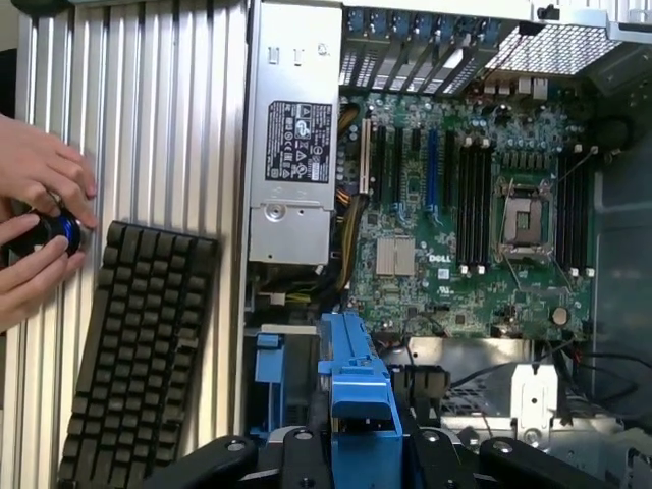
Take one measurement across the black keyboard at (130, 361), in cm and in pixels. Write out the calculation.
Actual span ≈ 12.2 cm
Endpoints: (83, 352), (191, 374)
Apparent span = √((191 − 83)² + (374 − 352)²) = 110 px
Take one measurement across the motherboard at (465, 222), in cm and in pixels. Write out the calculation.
Actual span ≈ 28.5 cm
Endpoints: (462, 336), (469, 99)
Apparent span = √((469 − 462)² + (336 − 99)²) = 237 px
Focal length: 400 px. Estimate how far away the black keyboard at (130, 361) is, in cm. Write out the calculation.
Depth = focal length × actual span / apparent span = 400 × 12.2 / 110 = 44.4 cm
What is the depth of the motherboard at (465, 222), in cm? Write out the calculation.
Depth = focal length × actual span / apparent span = 400 × 28.5 / 237 = 48.1 cm
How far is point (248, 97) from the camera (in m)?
0.318
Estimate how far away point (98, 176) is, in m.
0.477
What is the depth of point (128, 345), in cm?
44.7
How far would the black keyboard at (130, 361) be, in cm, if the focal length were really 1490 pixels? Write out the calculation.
Depth = focal length × actual span / apparent span = 1490 × 12.2 / 110 = 165.3 cm
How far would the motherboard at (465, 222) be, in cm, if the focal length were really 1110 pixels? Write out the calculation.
Depth = focal length × actual span / apparent span = 1110 × 28.5 / 237 = 133.5 cm
